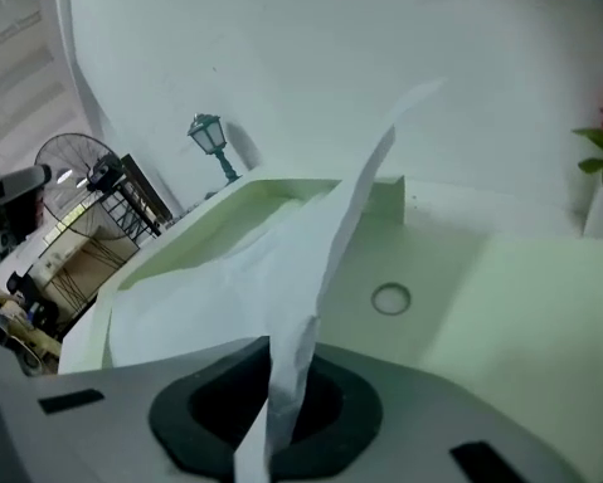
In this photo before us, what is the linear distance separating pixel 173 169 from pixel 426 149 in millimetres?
958

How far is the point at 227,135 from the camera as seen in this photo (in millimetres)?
389

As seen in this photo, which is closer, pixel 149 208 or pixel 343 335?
pixel 343 335

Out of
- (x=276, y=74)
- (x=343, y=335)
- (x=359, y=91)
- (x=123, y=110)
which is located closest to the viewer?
(x=343, y=335)

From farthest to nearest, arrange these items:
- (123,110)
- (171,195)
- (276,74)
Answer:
(171,195) > (123,110) > (276,74)

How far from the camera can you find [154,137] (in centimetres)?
63.8

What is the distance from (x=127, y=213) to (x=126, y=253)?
2.113 ft

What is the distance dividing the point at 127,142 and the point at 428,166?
1.737m

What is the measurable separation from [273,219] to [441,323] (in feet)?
0.674

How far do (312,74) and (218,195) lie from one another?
8.39 inches

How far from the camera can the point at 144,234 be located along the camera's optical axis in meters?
2.330

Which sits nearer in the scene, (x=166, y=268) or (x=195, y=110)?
(x=166, y=268)

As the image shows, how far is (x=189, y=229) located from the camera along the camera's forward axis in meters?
0.215

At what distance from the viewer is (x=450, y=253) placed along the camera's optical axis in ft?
0.485

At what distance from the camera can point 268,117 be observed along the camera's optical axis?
0.300 metres

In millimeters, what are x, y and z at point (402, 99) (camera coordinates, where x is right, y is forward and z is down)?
(119, 181, -160)

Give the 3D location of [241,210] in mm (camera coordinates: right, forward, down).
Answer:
(-86, 261, -45)

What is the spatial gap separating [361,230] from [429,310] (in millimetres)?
101

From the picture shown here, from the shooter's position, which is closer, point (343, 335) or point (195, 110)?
point (343, 335)

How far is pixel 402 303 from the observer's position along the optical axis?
13.2 centimetres

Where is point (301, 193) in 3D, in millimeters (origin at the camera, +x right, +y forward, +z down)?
(1, 236, -61)

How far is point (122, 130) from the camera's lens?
0.868 metres

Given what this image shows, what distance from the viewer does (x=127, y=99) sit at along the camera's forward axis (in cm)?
53.3
